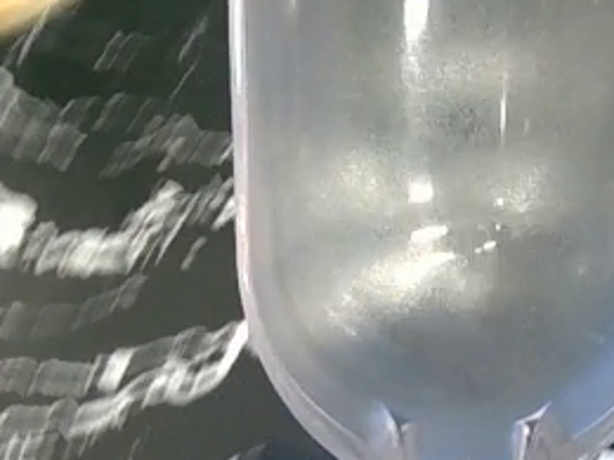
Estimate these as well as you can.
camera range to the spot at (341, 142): 0.12 m.
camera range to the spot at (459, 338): 0.12 m.
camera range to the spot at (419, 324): 0.12 m.
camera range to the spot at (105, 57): 0.25 m.
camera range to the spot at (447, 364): 0.11 m.
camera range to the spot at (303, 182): 0.12 m.
